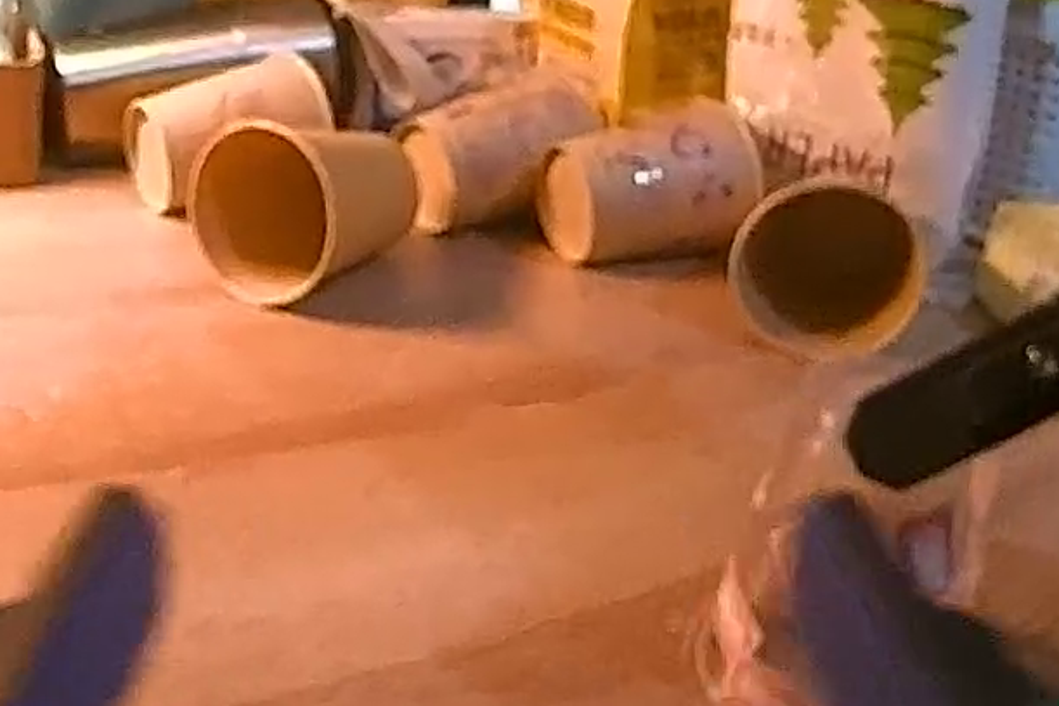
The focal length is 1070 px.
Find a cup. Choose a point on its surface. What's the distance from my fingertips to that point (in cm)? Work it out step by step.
Where the fingertips would meet: at (466, 523), depth ≈ 13.1 cm
Cup: at (662, 186), depth ≈ 46.0 cm
Ahead = object depth - fingertip depth = 46.0 - 13.1 = 32.9 cm
Right of the fingertips ≈ 8.5 cm
Down from the fingertips ≈ -6.1 cm
Distance = sqrt(ahead^2 + right^2 + down^2) = sqrt(32.9^2 + 8.5^2 + (-6.1)^2) = 34.5 cm
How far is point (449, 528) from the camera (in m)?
0.28
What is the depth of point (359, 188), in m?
0.41
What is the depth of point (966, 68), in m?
0.45
